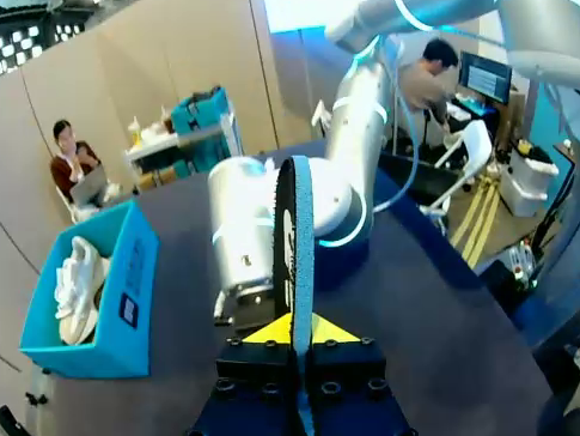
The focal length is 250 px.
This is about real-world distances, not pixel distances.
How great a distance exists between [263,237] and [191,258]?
0.315m

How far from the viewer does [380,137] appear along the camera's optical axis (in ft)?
1.292

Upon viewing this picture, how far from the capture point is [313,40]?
154.7 cm

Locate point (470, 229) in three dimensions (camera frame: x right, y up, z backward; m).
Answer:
(1.209, -0.077, -1.387)

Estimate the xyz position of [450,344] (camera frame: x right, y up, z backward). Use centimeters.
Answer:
(25.4, -20.4, -30.9)

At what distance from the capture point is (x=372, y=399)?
0.060 m

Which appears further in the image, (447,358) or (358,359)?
(447,358)

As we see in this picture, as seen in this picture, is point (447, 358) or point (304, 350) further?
point (447, 358)

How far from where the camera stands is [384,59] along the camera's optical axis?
15.63 inches

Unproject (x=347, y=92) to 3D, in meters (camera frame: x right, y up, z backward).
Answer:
(0.101, 0.224, -0.406)

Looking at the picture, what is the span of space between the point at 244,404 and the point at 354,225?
310 mm

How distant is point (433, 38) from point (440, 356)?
188.3 cm

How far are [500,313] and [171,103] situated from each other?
2.452 metres

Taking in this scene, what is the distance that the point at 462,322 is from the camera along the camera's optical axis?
0.329 meters

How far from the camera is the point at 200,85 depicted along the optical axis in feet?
6.033

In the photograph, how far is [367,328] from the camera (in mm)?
368

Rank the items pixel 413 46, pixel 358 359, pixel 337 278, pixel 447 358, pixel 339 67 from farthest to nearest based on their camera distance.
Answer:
pixel 339 67 → pixel 413 46 → pixel 337 278 → pixel 447 358 → pixel 358 359

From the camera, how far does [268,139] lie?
7.320 ft

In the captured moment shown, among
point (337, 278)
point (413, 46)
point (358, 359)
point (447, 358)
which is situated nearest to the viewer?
point (358, 359)

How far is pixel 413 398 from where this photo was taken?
264mm

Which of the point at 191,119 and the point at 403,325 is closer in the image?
the point at 403,325

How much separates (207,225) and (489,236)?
5.538 ft

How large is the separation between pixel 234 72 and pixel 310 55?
625 mm
